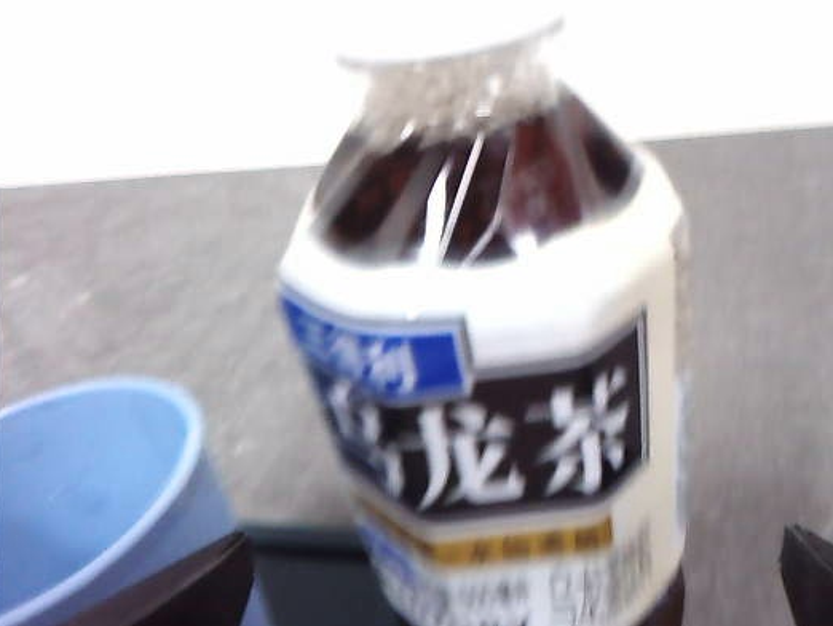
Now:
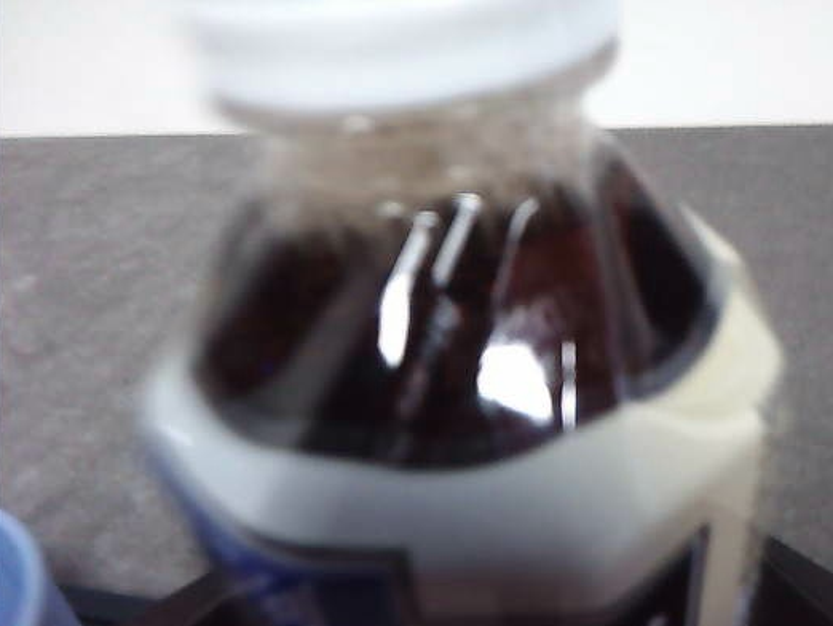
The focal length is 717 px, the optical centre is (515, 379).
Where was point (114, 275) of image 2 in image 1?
[160, 287]
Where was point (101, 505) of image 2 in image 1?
hidden
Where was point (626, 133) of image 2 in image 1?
hidden
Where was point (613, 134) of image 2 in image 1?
hidden
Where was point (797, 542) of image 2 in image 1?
[765, 445]
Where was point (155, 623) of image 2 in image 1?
on the gripper
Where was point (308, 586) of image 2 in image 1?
moved
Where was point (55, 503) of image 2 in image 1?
hidden
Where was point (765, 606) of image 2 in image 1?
on the gripper
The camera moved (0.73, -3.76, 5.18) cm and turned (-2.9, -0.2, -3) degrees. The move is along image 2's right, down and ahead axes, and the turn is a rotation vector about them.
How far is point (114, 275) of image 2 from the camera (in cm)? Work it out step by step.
Match in image 1: (160, 287)
Lens distortion: small
Without the rotation = (160, 287) rotated by (2.9, 0.2, 3) degrees = (166, 231)
Shift in x = 166 − 114 = 52 px
Pixels from centre = 166 − 515 = -349 px
Depth = (focal length × move right − pixels from centre × move ahead) ÷ shift = (717 × 0.73 − (-349) × 5.18) ÷ 52 = (523.41 − (-1807.82)) ÷ 52 = 2331.23 ÷ 52 = 44.8 cm
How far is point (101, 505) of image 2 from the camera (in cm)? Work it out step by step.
Match in image 1: hidden, so can't triangulate
Depth by eye ≈ 29.0 cm
